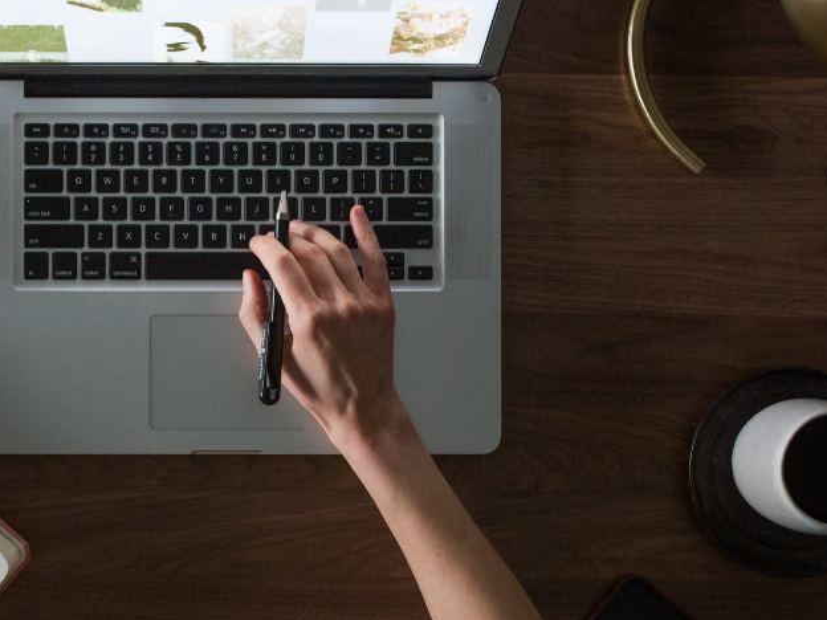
Question: how long is the laptop keyboard
Report lengths in centimeters.
Answer: roughly 27.6 cm

Question: The length of the black pen is what? Report lengths in centimeters.
Answer: roughly 13.3 cm

Question: gripper aperture needed for the black pen? Report lengths in centimeters.
Answer: roughly 1.0 cm

